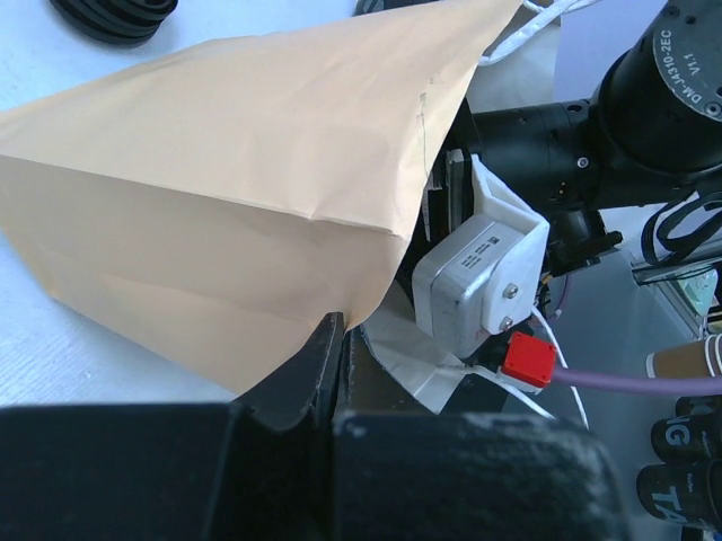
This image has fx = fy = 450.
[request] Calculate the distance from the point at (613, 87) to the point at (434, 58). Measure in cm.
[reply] 9.8cm.
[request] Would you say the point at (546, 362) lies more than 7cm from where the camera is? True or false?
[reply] True.
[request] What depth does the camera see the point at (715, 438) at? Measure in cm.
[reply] 58.9cm.
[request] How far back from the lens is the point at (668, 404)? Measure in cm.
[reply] 71.2cm.
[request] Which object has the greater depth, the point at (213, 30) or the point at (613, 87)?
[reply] The point at (213, 30).
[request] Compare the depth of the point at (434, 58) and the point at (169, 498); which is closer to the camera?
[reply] The point at (169, 498).
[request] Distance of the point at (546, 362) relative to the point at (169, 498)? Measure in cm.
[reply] 17.4cm.
